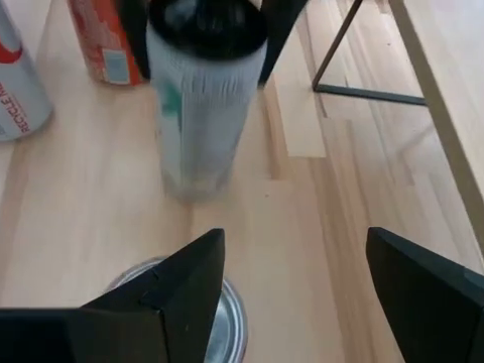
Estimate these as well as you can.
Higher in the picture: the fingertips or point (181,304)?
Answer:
the fingertips
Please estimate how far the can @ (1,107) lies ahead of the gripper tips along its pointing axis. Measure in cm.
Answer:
13.2 cm
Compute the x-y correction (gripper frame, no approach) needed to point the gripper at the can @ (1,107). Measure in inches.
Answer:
left by 7.7 in, then up by 1.0 in
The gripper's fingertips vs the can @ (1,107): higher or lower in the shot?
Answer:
lower
